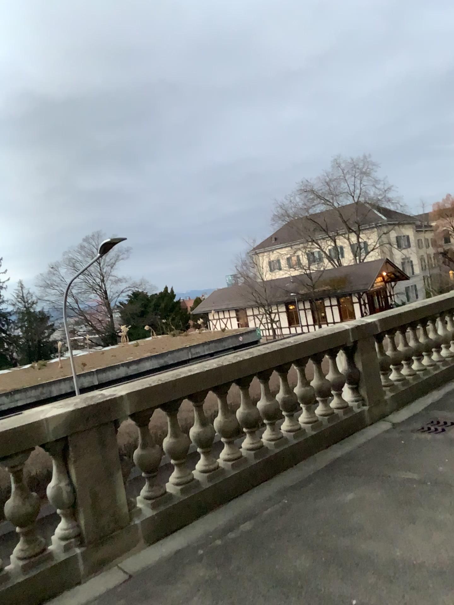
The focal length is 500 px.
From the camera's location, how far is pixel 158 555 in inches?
128

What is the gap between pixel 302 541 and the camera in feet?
10.1

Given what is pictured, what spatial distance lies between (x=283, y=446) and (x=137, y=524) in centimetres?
154

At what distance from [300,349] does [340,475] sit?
1218 millimetres

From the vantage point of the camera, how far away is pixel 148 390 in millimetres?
3668

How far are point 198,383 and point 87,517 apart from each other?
1235 millimetres

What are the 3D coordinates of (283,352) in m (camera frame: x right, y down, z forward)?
(0.54, 0.52, 4.63)

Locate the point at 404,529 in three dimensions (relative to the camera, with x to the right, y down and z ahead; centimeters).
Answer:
(106, 138, 296)

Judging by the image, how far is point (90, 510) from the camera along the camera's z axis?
10.6 ft

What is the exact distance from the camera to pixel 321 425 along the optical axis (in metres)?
4.85

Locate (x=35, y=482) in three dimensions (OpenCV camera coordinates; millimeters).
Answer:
(-1165, 1140, 3064)

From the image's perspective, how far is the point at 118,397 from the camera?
11.3ft

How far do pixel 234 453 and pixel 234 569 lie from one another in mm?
1310

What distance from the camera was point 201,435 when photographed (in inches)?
158

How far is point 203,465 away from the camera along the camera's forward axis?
13.1ft

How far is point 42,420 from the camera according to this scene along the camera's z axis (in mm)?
3102
